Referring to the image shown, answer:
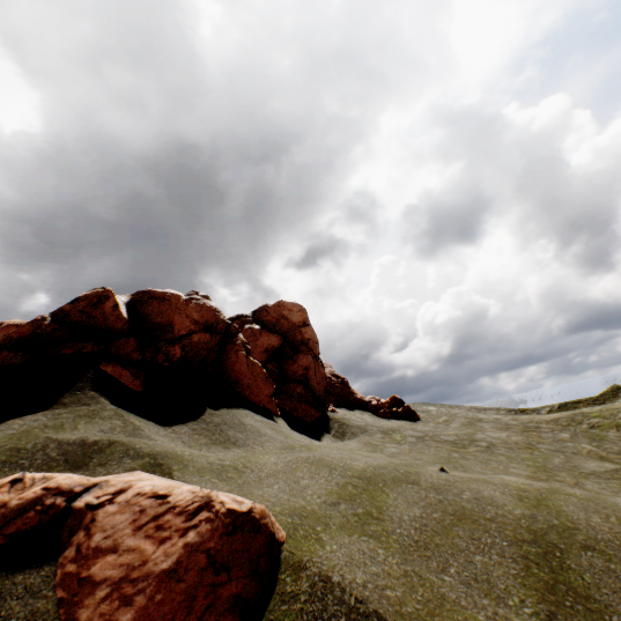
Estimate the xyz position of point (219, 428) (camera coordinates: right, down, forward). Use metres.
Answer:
(-2.82, 3.68, 11.30)

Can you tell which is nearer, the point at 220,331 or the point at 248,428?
the point at 248,428

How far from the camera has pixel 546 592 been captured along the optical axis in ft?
18.7

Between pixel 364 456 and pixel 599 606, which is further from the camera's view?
pixel 364 456

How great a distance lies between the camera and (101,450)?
7.74m

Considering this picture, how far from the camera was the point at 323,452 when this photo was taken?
35.8ft

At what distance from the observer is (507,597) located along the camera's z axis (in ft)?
17.8

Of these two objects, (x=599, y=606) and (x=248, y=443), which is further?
(x=248, y=443)

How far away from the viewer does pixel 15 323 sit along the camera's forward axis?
1487 cm

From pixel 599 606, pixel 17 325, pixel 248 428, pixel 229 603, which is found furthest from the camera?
pixel 17 325

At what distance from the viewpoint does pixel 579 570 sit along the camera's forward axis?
250 inches

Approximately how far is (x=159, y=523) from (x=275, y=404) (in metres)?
11.9

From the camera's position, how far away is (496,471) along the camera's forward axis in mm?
14693

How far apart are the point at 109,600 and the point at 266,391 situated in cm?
1246

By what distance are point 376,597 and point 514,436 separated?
20.1 metres

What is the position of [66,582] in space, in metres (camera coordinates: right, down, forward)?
(-2.96, 3.31, 4.41)

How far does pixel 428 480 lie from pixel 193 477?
5.57 meters

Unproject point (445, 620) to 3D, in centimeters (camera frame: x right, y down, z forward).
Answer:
(170, 392, 461)

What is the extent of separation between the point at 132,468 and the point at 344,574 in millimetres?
4650

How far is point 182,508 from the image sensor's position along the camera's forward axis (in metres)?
4.94

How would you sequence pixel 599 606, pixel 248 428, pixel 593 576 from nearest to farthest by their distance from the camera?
pixel 599 606, pixel 593 576, pixel 248 428

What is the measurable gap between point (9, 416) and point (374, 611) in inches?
377

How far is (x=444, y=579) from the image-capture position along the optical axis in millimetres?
5480
